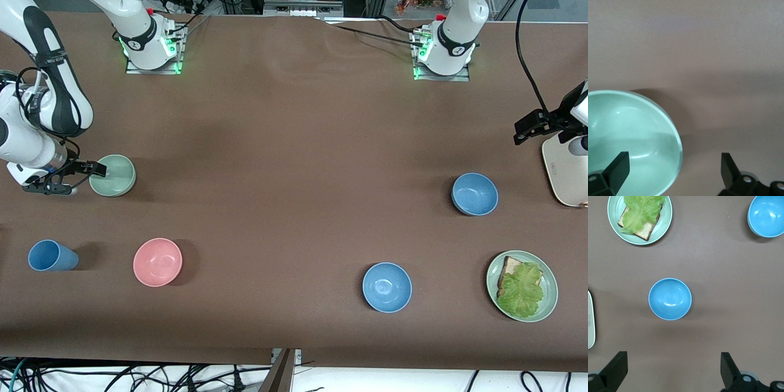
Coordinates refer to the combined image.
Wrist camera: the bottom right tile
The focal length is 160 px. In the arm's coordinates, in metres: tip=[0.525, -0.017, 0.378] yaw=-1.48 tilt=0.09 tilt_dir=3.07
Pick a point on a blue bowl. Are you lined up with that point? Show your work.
Blue bowl: at (670, 299)
Spot straight below the gripper: (683, 295)
Gap right in the image ≈ -0.045 m
Gap up in the image ≈ -0.015 m
Image right, in the arm's axes = (cos(yaw), sin(yaw)) = (cos(-1.48), sin(-1.48)) = (0.091, -0.996)
Image up, in the arm's axes = (-sin(yaw), cos(yaw)) = (0.996, 0.091)
Move = gap right × image right + gap up × image up = -0.045 × (0.091, -0.996) + (-0.015) × (0.996, 0.091) = (-0.019, 0.043) m
Target = tip + move = (0.525, -0.017) + (-0.019, 0.043) = (0.506, 0.026) m
Distance to move = √((-0.019)² + 0.043²) = 0.047 m
Lined up (within 0.02 m)? 0.047 ≥ 0.02, so no
